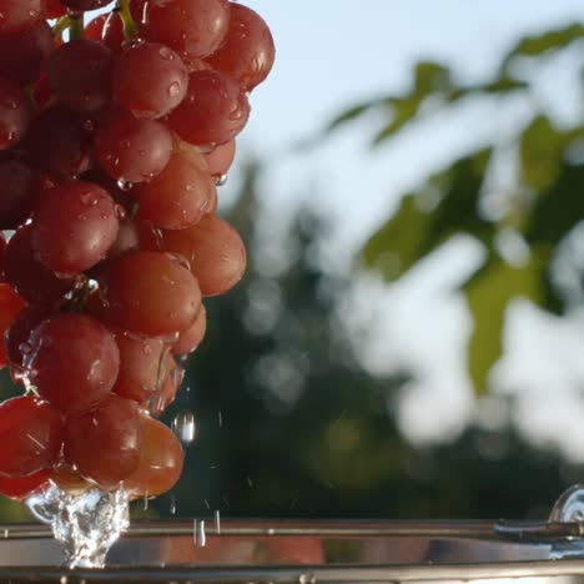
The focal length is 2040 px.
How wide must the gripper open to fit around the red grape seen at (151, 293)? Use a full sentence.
For the red grape seen at (151, 293), the width is 20 mm.
